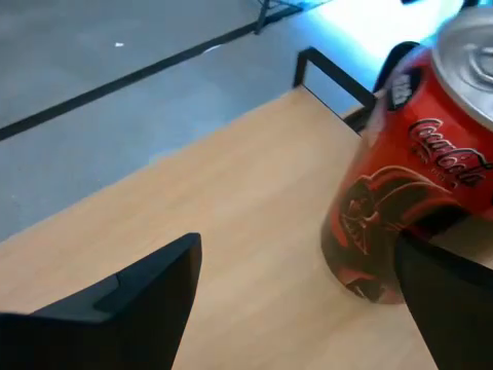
Could you work out how far sideways the hand has to go to line up with the can located at [449, 154]?
right: 4.0 centimeters
Q: Based on the wrist camera image, which vertical direction must the end effector shift to point directly at the can located at [449, 154]?
up
